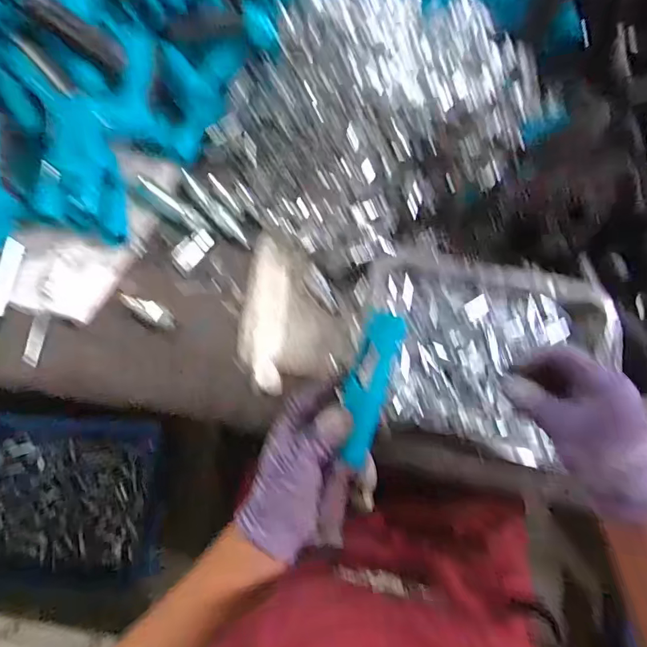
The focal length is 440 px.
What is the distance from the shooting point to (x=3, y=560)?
2.676 feet

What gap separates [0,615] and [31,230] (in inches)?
28.12

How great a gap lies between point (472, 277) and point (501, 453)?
7.11 inches

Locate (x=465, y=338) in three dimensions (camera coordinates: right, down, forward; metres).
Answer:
(0.144, 0.016, 0.460)

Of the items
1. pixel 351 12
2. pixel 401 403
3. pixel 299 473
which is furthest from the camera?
pixel 351 12

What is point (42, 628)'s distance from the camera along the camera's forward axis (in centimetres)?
74.1

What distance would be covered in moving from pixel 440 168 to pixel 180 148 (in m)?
0.309

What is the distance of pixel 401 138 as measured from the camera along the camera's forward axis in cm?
52.3

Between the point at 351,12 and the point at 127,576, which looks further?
the point at 127,576

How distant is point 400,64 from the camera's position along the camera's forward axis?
53.7 centimetres

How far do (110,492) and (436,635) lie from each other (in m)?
0.815

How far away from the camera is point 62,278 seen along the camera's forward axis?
472mm

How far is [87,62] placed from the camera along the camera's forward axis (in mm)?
463

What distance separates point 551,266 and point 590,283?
4.3 cm

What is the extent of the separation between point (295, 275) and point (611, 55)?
0.416 m

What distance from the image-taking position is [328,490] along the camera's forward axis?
0.344 metres

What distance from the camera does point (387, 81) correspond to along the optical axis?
1.741 feet

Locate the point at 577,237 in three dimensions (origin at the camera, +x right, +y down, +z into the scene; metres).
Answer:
(0.273, -0.092, 0.495)

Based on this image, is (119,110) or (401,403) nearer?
(401,403)

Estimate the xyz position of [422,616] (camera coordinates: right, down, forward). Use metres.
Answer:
(0.066, 0.197, 0.295)

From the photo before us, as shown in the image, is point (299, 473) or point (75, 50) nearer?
point (299, 473)

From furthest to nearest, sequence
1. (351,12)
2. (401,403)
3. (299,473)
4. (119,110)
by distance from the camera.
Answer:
(351,12), (119,110), (401,403), (299,473)

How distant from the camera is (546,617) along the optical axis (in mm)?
468
